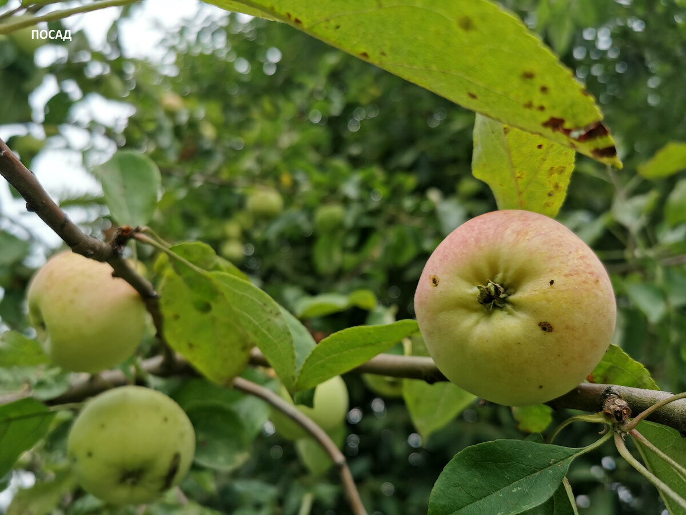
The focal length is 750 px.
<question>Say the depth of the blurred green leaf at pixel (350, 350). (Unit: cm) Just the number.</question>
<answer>26.2</answer>
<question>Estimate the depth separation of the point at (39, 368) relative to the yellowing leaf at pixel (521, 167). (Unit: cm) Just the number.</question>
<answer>11.2</answer>
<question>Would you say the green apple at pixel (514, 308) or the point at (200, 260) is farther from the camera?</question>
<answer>point at (200, 260)</answer>
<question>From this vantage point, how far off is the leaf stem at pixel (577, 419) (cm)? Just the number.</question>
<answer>24.6</answer>
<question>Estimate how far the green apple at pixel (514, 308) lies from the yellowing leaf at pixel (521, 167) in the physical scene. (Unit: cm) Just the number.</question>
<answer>5.5</answer>
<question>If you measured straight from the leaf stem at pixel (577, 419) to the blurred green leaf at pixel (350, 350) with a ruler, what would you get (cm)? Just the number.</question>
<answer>7.9</answer>
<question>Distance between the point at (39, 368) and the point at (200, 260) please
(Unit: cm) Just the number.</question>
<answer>13.8</answer>
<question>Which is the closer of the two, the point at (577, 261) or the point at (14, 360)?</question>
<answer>point at (577, 261)</answer>
